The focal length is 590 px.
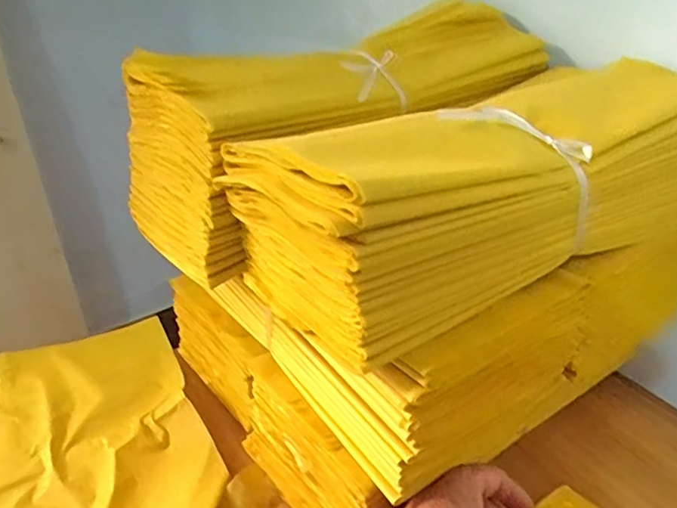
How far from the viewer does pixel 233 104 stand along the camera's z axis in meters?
0.38

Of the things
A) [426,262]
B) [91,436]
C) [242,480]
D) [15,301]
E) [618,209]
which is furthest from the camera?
[15,301]

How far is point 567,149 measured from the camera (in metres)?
0.35

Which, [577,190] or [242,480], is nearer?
[577,190]

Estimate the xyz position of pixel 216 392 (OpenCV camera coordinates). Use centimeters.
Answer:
(-10.9, 12.4, 53.4)

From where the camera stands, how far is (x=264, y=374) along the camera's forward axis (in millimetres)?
434

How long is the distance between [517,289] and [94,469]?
1.113 ft

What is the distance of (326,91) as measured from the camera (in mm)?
407

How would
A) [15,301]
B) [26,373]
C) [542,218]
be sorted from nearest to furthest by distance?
1. [542,218]
2. [26,373]
3. [15,301]

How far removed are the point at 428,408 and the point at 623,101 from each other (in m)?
0.25

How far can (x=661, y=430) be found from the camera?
0.47 meters

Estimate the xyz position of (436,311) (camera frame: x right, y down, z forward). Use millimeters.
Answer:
(52, 31, 311)

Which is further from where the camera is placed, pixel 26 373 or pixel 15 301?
pixel 15 301

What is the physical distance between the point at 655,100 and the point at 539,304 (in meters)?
0.17

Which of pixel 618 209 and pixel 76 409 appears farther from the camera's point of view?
pixel 76 409

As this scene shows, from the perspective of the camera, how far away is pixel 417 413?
30.3 cm

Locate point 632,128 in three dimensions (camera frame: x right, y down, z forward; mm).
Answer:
(184, -79, 364)

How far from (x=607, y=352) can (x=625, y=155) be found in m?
0.15

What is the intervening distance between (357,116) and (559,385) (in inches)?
9.03

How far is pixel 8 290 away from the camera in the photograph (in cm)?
108.0

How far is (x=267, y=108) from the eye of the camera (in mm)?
378

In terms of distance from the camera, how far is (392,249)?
273 millimetres

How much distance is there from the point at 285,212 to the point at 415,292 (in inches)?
3.00
